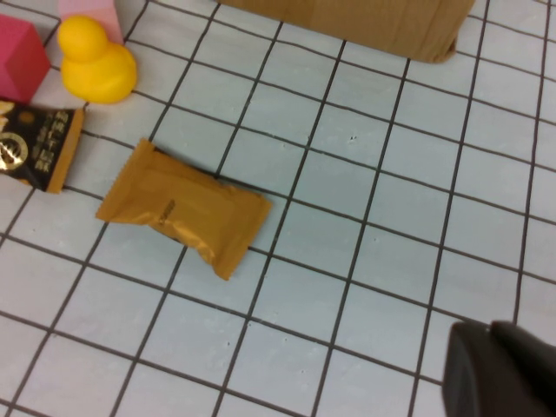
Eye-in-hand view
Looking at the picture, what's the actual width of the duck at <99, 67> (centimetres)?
About 4 cm.
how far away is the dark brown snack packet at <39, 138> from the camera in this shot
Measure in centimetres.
About 31 cm.
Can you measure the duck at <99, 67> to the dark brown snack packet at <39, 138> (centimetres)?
About 6 cm.
